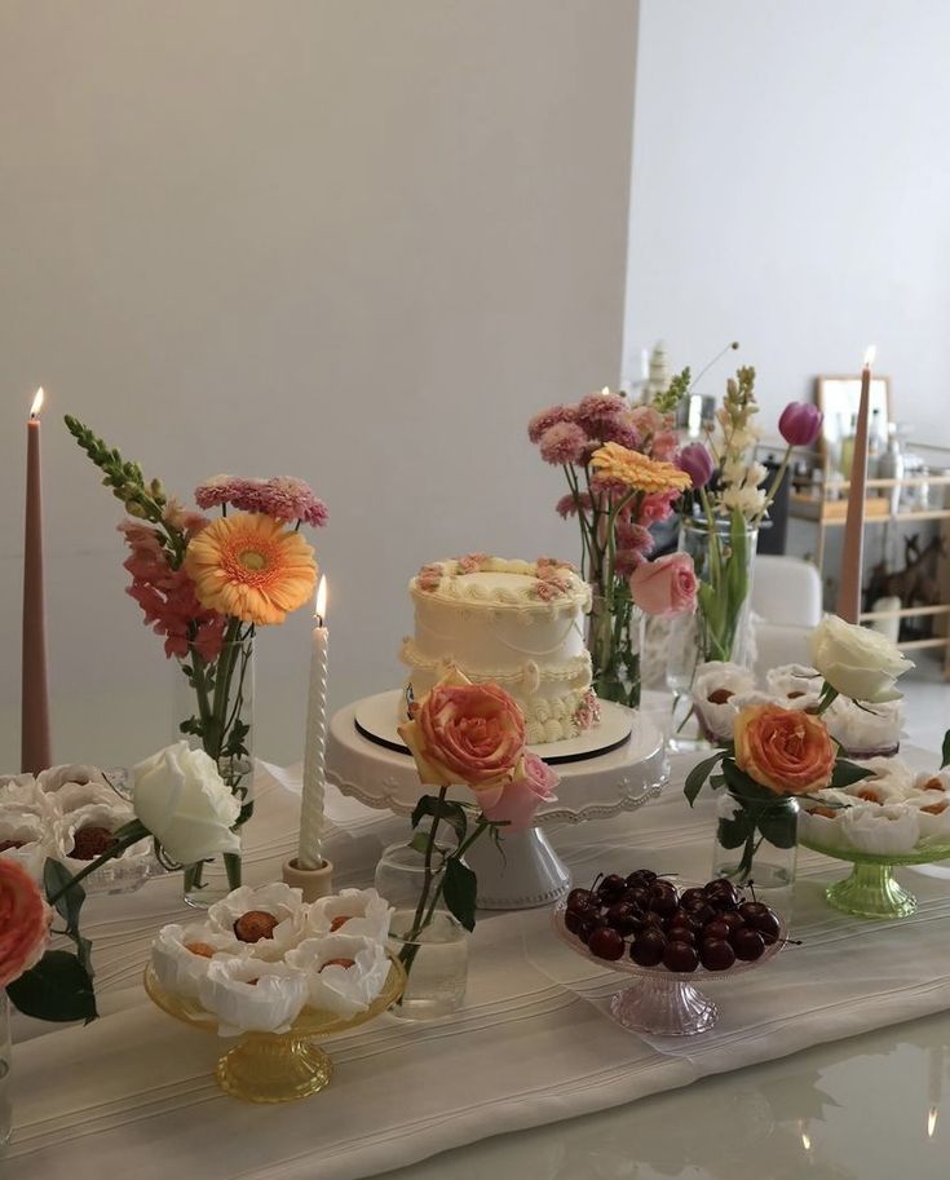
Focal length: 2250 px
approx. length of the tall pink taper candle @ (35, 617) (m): 0.31
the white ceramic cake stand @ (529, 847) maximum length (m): 0.27
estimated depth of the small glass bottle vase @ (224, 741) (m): 1.83
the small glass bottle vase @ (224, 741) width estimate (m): 0.06
